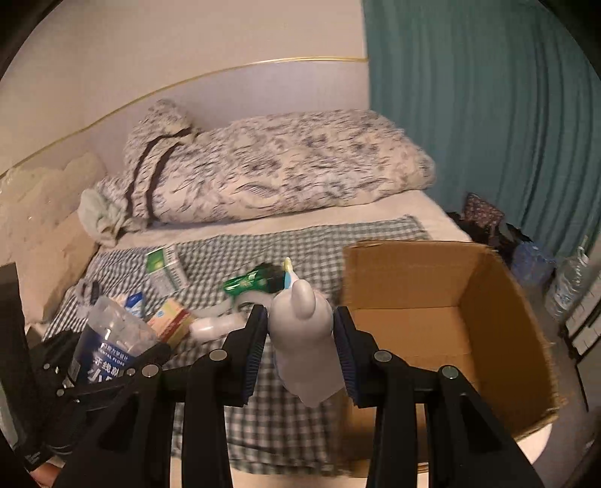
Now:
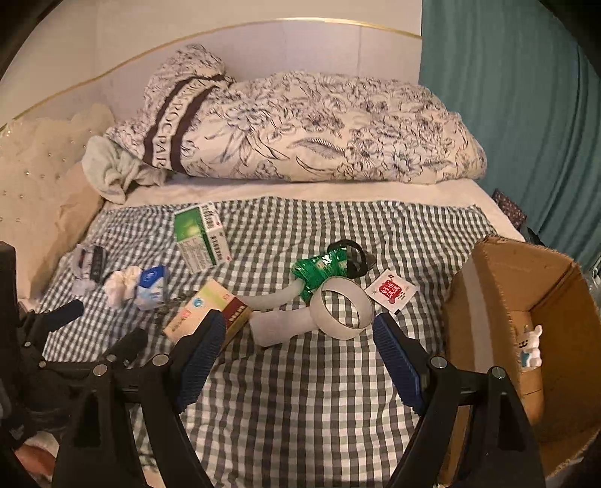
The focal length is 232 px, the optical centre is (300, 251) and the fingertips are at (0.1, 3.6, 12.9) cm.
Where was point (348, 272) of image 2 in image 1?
[269, 287]
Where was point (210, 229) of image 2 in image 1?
[169, 264]
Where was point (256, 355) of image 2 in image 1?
[196, 348]
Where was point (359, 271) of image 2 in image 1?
[279, 286]
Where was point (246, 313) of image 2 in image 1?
[189, 320]
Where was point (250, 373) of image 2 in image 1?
[190, 360]
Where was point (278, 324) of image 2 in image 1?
[210, 326]
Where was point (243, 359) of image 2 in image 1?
[188, 351]
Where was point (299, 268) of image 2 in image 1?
[227, 287]
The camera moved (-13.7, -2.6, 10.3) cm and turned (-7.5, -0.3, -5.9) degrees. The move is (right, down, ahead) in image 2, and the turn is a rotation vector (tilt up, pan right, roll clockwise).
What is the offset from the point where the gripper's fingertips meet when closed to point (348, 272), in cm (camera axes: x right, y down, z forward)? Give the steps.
Same point in image 1: (269, 287)
Lens distortion: small
Without the rotation = (269, 287) rotated by (7.5, 0.3, 5.9) degrees = (269, 253)
Parallax in x = 269 - 348 = -79 px
Pixels from centre = 269 - 300 = -31 px
Depth = (focal length · move right - pixels from centre · move ahead) / parallax = (232 · (-13.7) - (-31) · 10.3) / (-79) = (-3178.4 - (-319.3)) / (-79) = -2859.1 / (-79) = 36.2 cm
Right of the camera = (x - centre x) · depth / focal length = (348 - 300) · 36.2 / 232 = 7.5 cm
Down from the camera = (y - centre y) · depth / focal length = (272 - 251) · 36.2 / 232 = 3.3 cm
From the fingertips = (right, down, depth) - fingertips = (7.5, 3.3, 36.2) - (0.1, 3.6, 12.9) = (7.4, -0.3, 23.3) cm
Between the fingers? no
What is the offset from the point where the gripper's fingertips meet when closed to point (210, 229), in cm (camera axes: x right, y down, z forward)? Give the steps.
Same point in image 1: (169, 264)
Lens distortion: too large to triangulate
Depth ≈ 33.1 cm
Right of the camera ≈ -13.7 cm
Down from the camera ≈ -3.4 cm
From the fingertips = (right, down, depth) - fingertips = (-13.7, -3.4, 33.1) - (0.1, 3.6, 12.9) = (-13.8, -7.0, 20.2) cm
Between the fingers? no
